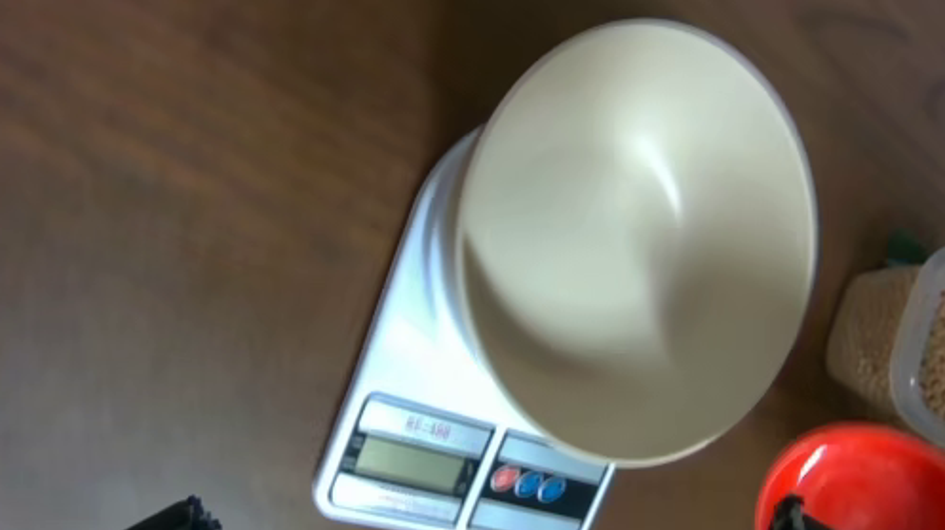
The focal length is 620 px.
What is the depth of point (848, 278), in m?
0.430
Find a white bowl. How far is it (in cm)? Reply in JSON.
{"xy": [637, 225], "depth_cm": 30.3}
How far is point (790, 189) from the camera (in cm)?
26.3
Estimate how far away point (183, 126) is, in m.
0.255
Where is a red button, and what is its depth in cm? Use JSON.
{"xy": [502, 481], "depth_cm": 31.6}
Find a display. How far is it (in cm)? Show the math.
Position in the image: (419, 468)
Edge pixels: (361, 454), (457, 477)
Span in pixels = √((457 − 361)² + (477 − 454)²) = 99 px
True span ≈ 4.9 cm
Depth = focal length × true span / span in pixels = 620 × 4.9 / 99 = 30.7 cm
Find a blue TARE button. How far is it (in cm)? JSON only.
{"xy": [554, 487], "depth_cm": 32.8}
